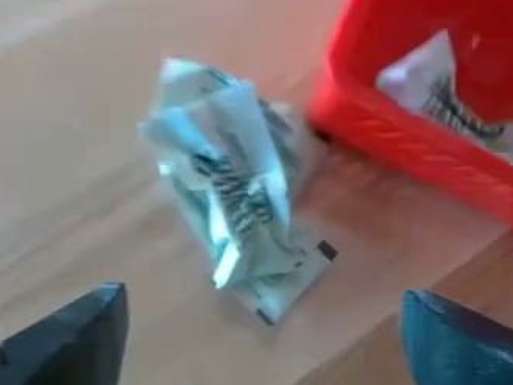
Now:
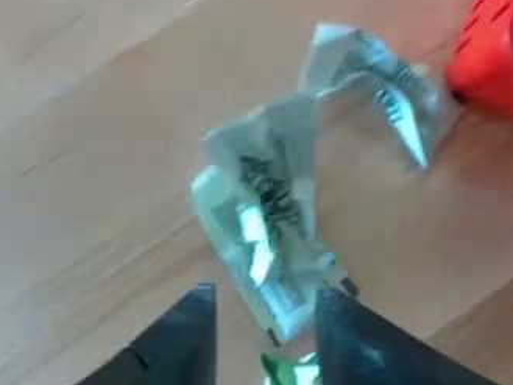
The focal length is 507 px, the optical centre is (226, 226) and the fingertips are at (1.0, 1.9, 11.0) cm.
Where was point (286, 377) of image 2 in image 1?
out of view
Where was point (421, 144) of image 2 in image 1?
[286, 183]
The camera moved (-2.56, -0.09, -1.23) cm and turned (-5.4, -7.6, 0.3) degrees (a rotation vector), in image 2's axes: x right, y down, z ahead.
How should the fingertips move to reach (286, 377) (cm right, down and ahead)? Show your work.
Same point in image 1: out of view, so can't triangulate
Estimated depth: about 16.0 cm
Right of the camera = (x - centre x) * depth / focal length = (286 - 226) * 16.0 / 507 = 1.9 cm
Down from the camera = (y - centre y) * depth / focal length = (377 - 226) * 16.0 / 507 = 4.8 cm
Offset = (right, down, depth) - fingertips = (1.9, 4.8, 16.0) - (1.0, 1.9, 11.0) = (0.9, 2.9, 5.0) cm
Is that point where the fingertips would close? no
